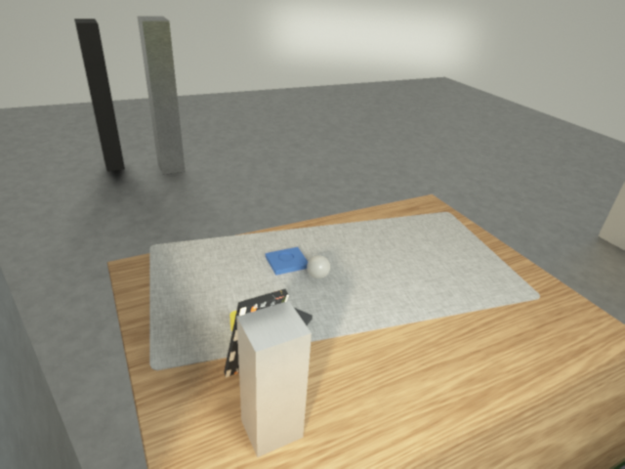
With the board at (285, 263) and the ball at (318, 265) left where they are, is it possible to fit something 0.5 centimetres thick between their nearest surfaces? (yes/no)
Yes.

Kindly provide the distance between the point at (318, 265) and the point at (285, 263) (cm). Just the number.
7.6

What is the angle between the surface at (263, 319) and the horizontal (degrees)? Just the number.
0

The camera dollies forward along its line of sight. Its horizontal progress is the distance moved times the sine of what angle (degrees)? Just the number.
57

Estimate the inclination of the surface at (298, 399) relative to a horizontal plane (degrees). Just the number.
90

